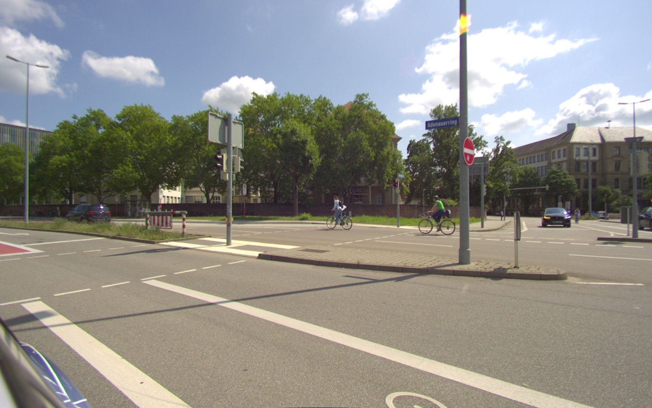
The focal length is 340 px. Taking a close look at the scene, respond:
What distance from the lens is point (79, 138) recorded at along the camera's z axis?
195 feet

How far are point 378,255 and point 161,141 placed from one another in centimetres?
5623

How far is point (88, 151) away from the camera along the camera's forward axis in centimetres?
5638

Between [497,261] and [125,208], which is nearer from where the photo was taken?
[497,261]

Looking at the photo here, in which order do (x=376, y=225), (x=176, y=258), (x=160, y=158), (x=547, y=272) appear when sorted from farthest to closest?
(x=160, y=158) → (x=376, y=225) → (x=176, y=258) → (x=547, y=272)

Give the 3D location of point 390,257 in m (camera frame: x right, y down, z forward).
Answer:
(1.72, 1.31, 8.41)

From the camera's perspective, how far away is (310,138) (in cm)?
3397

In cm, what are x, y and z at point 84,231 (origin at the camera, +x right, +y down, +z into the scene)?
(-1236, 145, 1773)

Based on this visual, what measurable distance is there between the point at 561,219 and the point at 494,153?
134 feet

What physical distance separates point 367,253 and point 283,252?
240cm

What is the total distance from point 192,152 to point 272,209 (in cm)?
1642

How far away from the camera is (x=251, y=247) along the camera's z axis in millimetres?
11641

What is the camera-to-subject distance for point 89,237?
16.4 m

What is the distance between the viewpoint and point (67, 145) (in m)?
53.8

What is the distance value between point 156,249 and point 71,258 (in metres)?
2.46

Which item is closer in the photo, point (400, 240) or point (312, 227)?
point (400, 240)

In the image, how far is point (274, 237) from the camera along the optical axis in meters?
15.6

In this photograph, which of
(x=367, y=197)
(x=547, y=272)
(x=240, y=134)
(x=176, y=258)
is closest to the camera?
(x=547, y=272)

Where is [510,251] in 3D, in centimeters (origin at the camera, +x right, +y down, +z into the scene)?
(565, 140, 1009)

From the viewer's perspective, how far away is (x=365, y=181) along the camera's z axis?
56.7 metres

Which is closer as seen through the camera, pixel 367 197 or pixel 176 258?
pixel 176 258

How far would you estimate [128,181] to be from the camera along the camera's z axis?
49.1 m

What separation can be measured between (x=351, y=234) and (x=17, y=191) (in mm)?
87892
